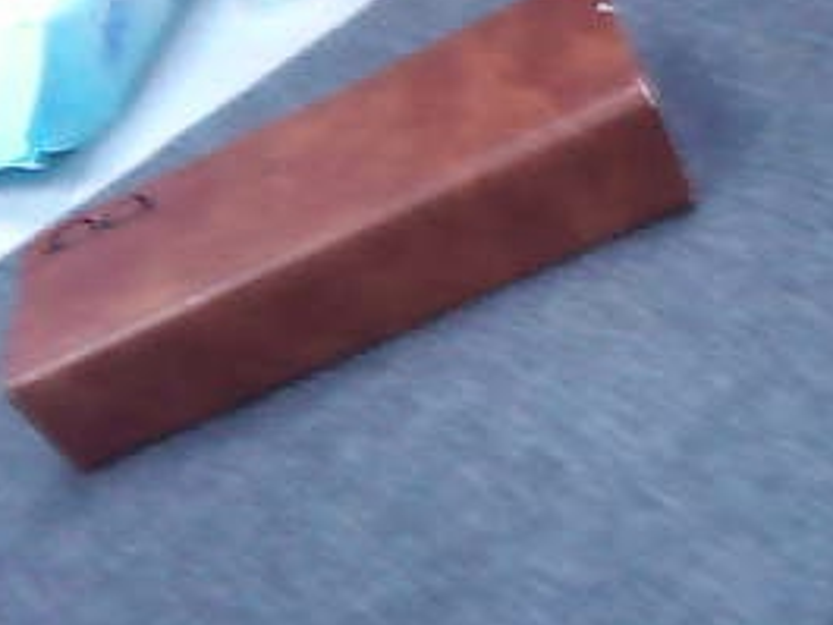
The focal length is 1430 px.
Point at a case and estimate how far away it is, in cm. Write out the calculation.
Position in the image: (350, 208)
Endpoints: (7, 393), (649, 81)
Size in the image = sqrt((649 - 7)**2 + (393 - 81)**2) = 714 px
Real size ~ 16.0 cm
Depth = focal length * real size / size in the image = 1430 * 16.0 / 714 = 32.0 cm
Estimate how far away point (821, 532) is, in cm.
25.8
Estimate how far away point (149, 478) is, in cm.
32.8
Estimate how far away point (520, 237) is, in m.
0.321
